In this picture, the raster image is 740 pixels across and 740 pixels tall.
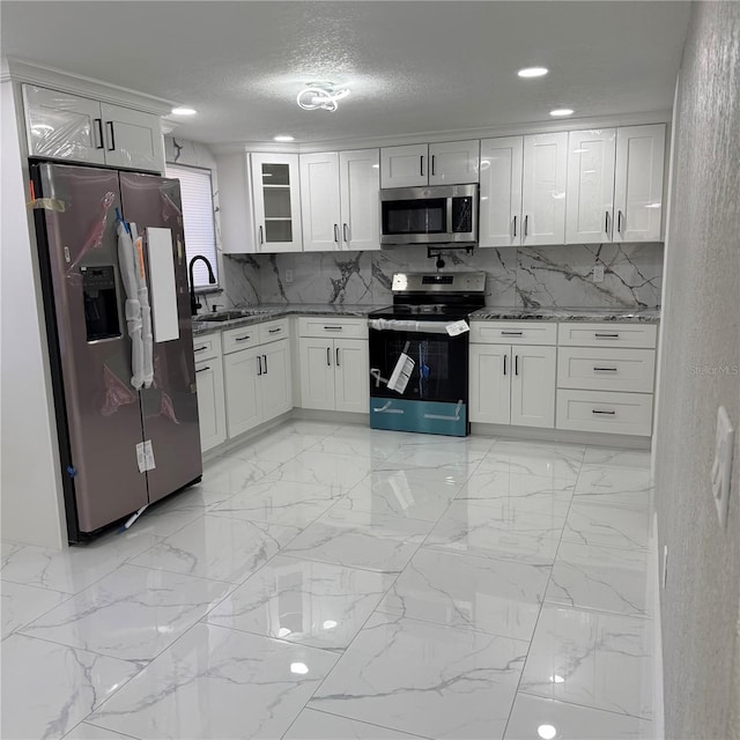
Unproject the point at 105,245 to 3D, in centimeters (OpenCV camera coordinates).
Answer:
(-125, -59, 308)

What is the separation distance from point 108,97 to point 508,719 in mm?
3238

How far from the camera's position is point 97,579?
2852mm

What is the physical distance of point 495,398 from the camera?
4.73m

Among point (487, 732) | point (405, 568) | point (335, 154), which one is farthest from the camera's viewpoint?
point (335, 154)

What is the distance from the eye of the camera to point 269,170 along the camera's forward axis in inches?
206

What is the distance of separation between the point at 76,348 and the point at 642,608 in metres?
2.65

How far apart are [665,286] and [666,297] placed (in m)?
0.29

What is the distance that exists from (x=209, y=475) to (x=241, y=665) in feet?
6.71

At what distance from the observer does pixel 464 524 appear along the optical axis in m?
3.34

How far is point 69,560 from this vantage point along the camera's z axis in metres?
3.05

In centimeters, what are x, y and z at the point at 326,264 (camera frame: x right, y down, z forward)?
(-38, -93, 568)

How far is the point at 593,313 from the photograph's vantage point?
14.8 ft

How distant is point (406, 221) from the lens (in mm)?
4969

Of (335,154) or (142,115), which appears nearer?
(142,115)

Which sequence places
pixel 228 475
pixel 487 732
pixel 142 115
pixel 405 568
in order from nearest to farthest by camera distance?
pixel 487 732
pixel 405 568
pixel 142 115
pixel 228 475

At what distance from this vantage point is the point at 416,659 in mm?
2248

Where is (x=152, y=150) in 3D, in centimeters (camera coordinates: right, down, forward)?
(-119, -120, 355)

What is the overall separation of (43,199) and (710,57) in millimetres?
2626

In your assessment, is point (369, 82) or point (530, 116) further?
point (530, 116)

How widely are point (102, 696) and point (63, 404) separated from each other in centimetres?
141

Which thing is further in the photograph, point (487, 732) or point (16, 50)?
point (16, 50)

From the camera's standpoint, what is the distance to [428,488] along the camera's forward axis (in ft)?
12.6
